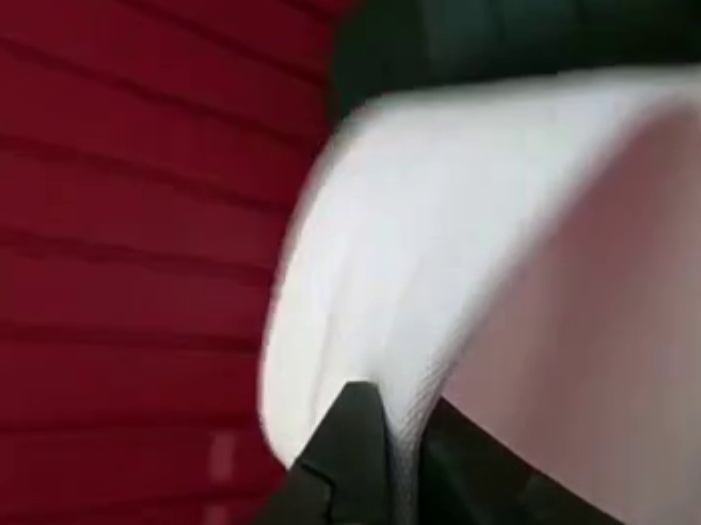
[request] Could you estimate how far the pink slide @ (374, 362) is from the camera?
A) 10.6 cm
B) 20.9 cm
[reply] A)
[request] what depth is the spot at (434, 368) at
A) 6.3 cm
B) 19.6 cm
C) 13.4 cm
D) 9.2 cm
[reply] D)
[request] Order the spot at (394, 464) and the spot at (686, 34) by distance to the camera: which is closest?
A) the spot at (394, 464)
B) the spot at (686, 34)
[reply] A)
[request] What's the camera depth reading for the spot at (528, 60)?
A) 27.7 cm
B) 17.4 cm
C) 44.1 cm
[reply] B)
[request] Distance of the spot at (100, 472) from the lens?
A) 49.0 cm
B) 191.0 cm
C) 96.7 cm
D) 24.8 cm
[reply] D)
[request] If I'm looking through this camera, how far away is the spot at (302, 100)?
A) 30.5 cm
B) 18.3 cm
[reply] A)
